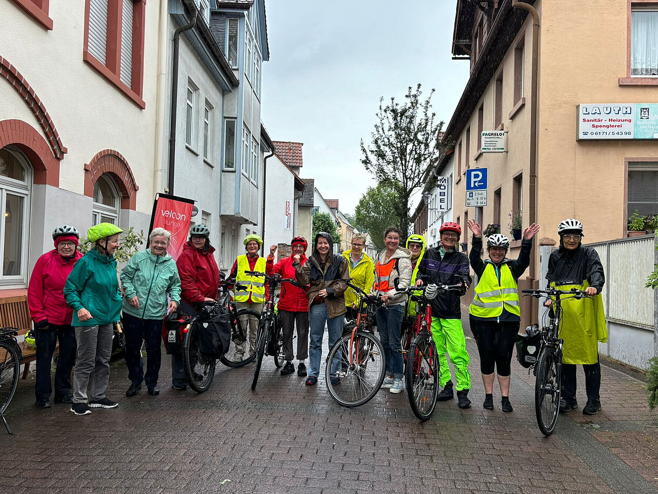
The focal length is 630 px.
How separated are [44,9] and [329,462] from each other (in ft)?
22.9

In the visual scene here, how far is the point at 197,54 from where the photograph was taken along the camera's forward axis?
15.8m

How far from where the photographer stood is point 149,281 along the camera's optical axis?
703cm

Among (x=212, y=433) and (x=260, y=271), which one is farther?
(x=260, y=271)

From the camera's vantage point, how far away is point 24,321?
8045mm

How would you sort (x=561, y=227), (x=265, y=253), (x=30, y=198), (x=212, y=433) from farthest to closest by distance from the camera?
(x=265, y=253) → (x=30, y=198) → (x=561, y=227) → (x=212, y=433)

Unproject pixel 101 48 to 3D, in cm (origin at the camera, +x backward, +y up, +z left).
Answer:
(-1075, 336, 385)

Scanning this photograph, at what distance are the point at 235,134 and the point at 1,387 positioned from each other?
44.7 ft

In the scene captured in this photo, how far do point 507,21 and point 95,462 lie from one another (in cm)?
1462

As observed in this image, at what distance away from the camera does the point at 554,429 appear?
588 cm

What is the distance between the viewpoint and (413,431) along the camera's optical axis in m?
5.74

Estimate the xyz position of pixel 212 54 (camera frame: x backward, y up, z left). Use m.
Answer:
(-16.51, 5.01, 3.05)

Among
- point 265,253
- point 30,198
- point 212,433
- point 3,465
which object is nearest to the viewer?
point 3,465

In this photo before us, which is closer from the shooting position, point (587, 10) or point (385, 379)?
point (385, 379)

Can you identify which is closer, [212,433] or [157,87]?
[212,433]

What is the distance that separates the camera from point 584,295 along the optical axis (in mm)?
6056

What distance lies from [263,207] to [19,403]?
25670 millimetres

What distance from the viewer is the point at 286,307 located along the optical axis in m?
8.26

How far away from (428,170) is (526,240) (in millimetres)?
20293

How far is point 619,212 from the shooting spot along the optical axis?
13.1 meters

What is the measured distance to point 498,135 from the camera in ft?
53.0

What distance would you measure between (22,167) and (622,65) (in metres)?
11.6

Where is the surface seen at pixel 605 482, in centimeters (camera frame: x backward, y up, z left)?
(-452, -170, -200)
